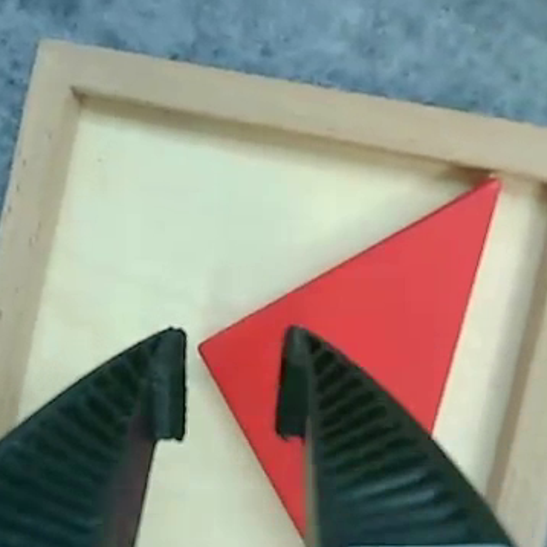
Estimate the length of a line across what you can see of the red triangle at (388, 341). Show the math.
Physical size ≈ 3.6 cm
Endpoints: (344, 262), (435, 423)
Size in pixels = √((435 − 344)² + (423 − 262)²) = 185 px
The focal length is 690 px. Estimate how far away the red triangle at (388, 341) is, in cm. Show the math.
Distance from the camera = focal length × physical size / size in pixels = 690 × 3.6 / 185 = 13.4 cm
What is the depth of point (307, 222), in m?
0.146
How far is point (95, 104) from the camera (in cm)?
15.3
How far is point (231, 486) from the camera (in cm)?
14.7
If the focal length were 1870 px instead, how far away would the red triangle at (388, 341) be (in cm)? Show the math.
Distance from the camera = focal length × physical size / size in pixels = 1870 × 3.6 / 185 = 36.4 cm
